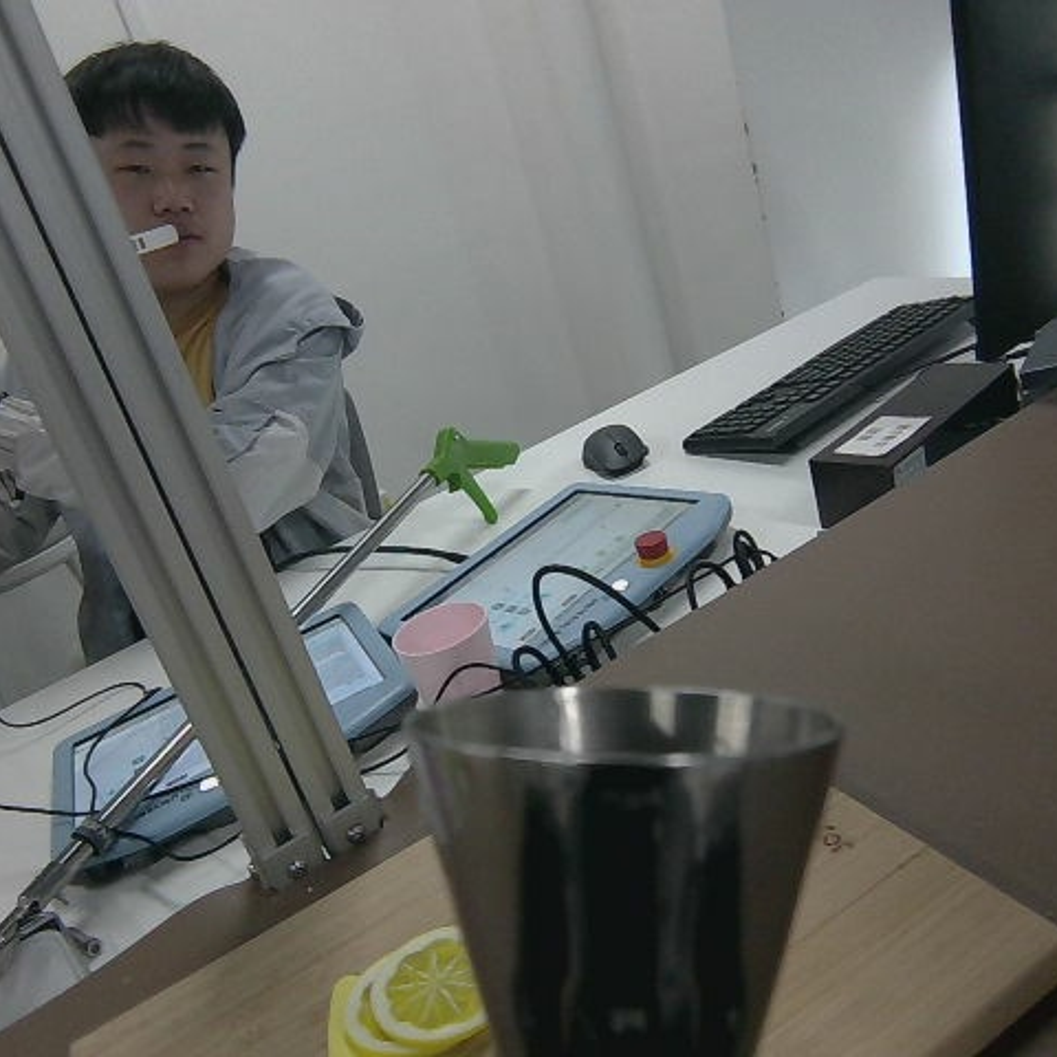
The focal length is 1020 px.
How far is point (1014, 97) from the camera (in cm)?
75.7
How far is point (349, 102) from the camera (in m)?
2.00
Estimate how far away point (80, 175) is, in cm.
43.0
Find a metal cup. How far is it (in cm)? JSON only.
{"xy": [624, 831], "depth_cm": 16.5}
